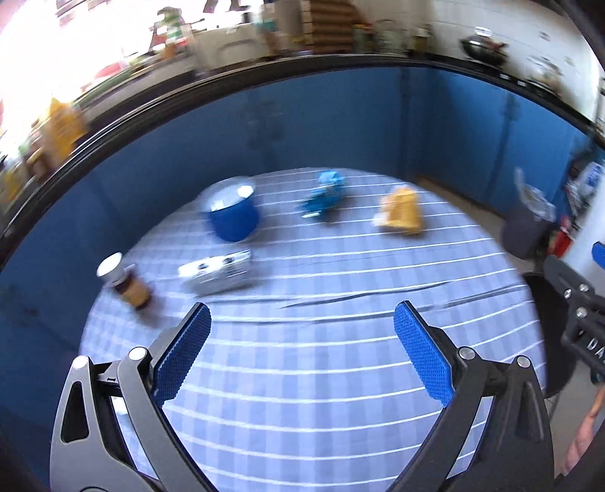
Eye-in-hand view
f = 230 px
dist the spot at pixel 229,180 to the spot at pixel 456,87?
a) 1.268 m
b) 0.660 m
Answer:
a
Is the spot at pixel 229,180 nearer the camera than the spot at pixel 172,345, or is it the reverse?
a) the spot at pixel 172,345
b) the spot at pixel 229,180
Answer:
a
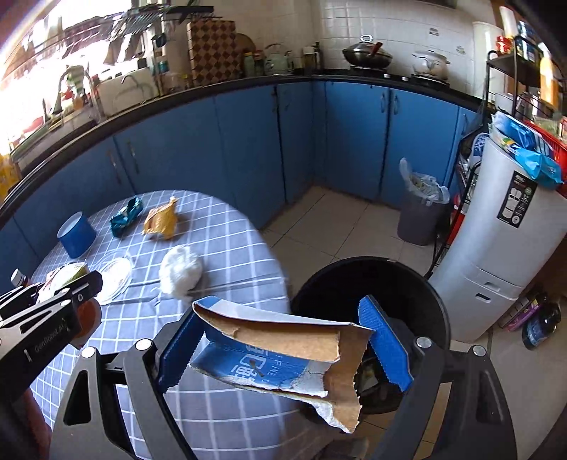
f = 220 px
dist the spot at pixel 327,214 to the spot at pixel 331,387?
a) 4.522 m
b) 1.238 m
c) 2.366 m
Answer:
b
Is the spot at pixel 223,140 nearer the camera than the spot at pixel 327,214, or is it the reverse?
a) the spot at pixel 327,214
b) the spot at pixel 223,140
Answer:
b
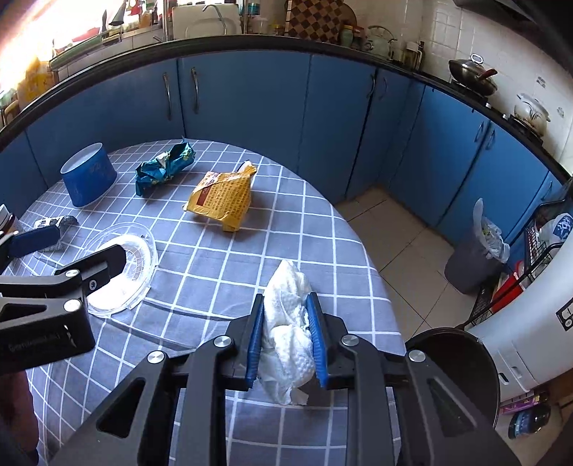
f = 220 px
dist the spot at pixel 120,101 to the spot at pixel 188,298?
a) 0.921 m
b) 3.811 m
c) 1.873 m
d) 0.453 m
Answer:
d
Is the spot at pixel 188,298 nearer the camera than the spot at pixel 382,213, or is it the reverse?
a) the spot at pixel 188,298
b) the spot at pixel 382,213
Answer:
a
